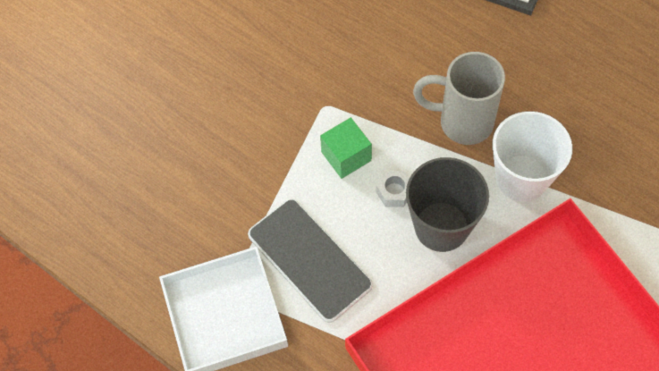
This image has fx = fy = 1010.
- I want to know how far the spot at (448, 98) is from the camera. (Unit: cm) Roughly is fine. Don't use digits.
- One hundred seventeen centimetres.
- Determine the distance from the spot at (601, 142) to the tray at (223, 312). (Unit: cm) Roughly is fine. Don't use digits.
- Fifty centimetres.
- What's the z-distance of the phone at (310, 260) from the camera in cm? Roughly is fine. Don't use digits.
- One hundred sixteen centimetres.
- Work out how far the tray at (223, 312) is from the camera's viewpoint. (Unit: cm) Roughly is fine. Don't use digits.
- One hundred fifteen centimetres.
